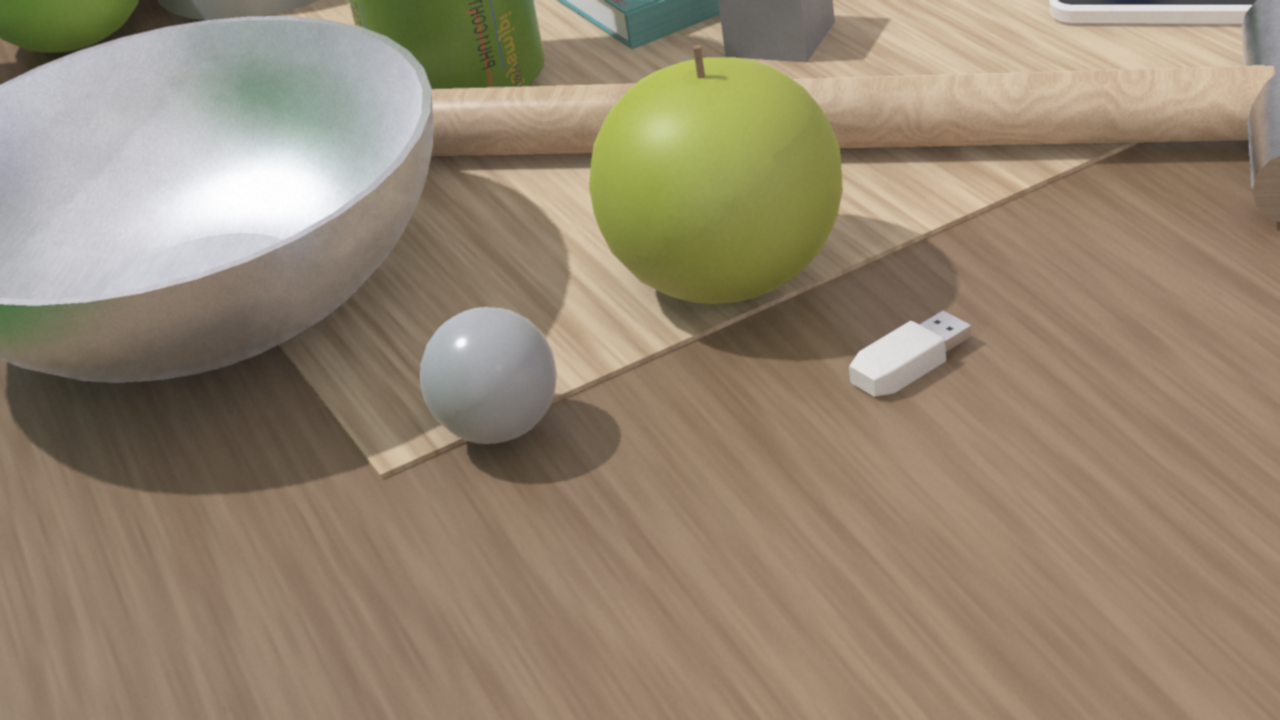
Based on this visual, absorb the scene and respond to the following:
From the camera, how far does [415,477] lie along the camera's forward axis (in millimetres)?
587

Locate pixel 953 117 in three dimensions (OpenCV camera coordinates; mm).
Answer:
(107, -83, 675)

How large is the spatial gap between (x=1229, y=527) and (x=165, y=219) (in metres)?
0.394

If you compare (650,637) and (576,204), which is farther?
(576,204)

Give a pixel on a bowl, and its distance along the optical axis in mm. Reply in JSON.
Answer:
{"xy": [201, 192], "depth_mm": 722}

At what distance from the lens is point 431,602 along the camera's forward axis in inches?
21.27

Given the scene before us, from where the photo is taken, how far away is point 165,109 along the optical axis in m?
0.726

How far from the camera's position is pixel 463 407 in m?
0.568

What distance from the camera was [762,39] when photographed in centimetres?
76.1

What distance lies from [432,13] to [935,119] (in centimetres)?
19.1

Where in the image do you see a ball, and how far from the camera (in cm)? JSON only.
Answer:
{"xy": [488, 375], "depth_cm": 56.5}

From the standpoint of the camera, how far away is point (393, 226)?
0.621m

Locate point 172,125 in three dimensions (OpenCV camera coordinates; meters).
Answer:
(-0.172, -0.086, 0.727)

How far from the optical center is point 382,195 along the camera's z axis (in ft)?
1.987

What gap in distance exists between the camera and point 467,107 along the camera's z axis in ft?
2.360

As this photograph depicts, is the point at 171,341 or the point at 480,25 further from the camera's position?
the point at 480,25

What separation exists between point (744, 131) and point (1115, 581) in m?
0.174

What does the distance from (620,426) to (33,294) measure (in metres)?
0.225

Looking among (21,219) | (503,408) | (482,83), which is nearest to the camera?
(503,408)
